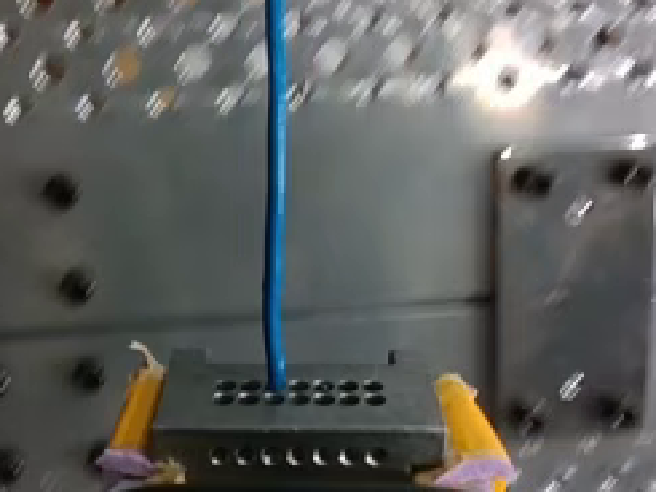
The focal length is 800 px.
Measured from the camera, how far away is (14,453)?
0.246 metres

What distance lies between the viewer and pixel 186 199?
233mm

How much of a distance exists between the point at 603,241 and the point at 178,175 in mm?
129

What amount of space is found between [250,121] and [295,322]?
0.063m

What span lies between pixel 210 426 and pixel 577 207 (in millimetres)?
168

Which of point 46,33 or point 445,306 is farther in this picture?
point 445,306

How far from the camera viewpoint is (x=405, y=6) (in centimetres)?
22.8

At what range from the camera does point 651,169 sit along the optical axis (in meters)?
0.248

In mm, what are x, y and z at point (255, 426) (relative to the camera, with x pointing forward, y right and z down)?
(110, -10, 25)

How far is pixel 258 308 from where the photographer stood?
24.5 cm

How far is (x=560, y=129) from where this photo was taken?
0.795 ft

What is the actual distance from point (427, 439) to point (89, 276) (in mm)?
151

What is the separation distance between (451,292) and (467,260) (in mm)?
11

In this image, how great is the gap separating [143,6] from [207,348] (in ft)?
0.331

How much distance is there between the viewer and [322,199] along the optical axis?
238 millimetres

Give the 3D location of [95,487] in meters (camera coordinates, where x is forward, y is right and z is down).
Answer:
(0.253, -0.075, 0.078)

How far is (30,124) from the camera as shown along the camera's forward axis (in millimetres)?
223

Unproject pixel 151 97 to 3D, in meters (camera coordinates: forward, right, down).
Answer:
(0.225, -0.049, -0.041)

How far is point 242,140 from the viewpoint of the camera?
231mm

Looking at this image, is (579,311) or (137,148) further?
(579,311)
